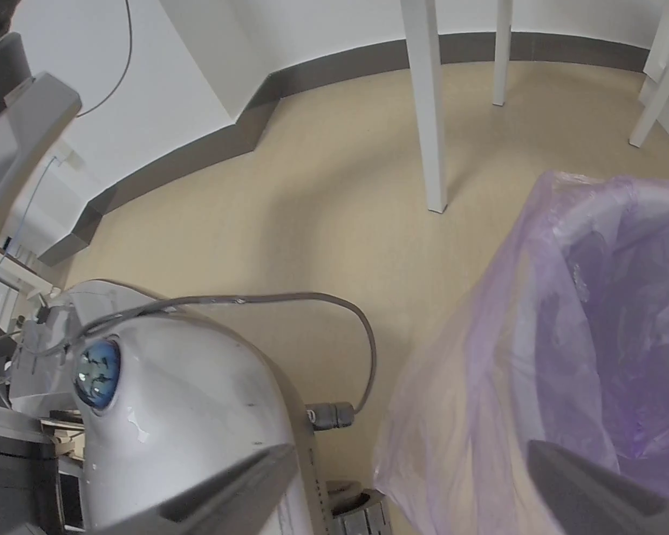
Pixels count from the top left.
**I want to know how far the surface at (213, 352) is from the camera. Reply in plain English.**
About 167 millimetres.

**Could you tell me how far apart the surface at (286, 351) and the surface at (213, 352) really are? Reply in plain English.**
The distance is about 257 millimetres.

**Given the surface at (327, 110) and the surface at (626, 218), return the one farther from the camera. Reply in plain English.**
That's the surface at (327, 110).

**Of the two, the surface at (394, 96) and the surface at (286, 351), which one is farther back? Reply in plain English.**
The surface at (394, 96), by depth.

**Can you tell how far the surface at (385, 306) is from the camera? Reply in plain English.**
About 389 millimetres.

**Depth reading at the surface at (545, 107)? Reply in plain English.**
About 492 millimetres from the camera.

